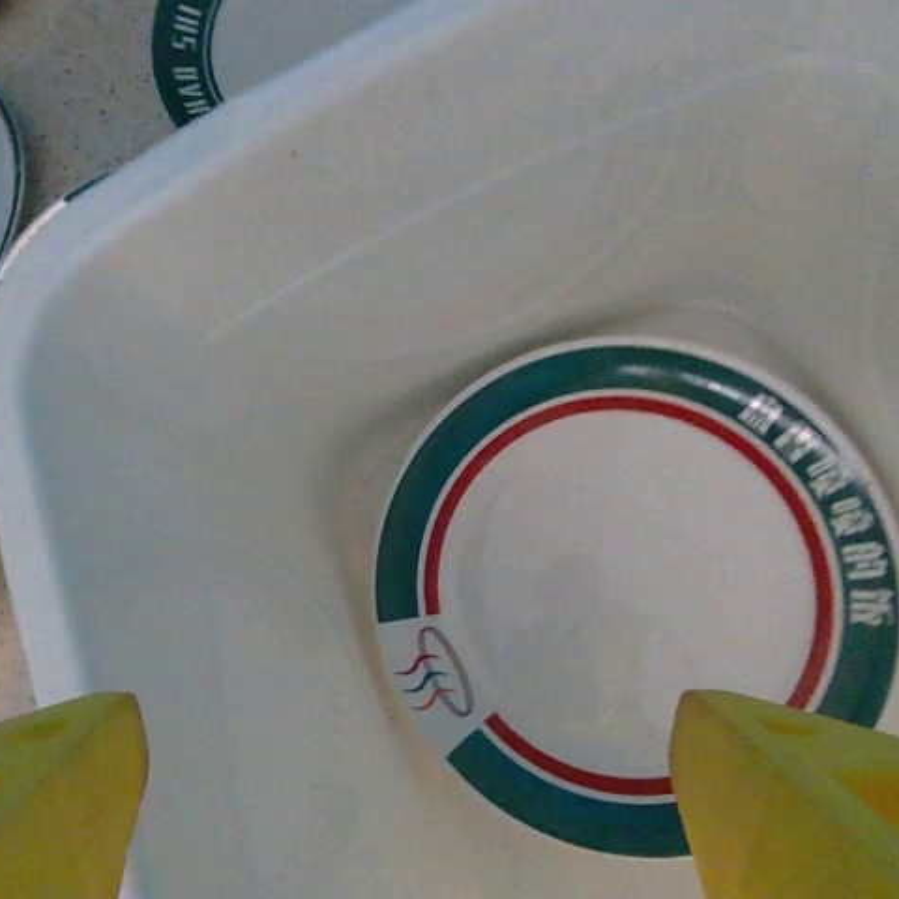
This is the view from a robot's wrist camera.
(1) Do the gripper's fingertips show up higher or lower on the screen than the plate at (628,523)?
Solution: lower
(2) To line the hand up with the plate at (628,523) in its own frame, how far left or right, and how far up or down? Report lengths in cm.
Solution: 8.0 cm right, 6.4 cm down
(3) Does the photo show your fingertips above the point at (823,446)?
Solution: no
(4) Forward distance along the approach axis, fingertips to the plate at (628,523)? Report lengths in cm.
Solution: 15.5 cm
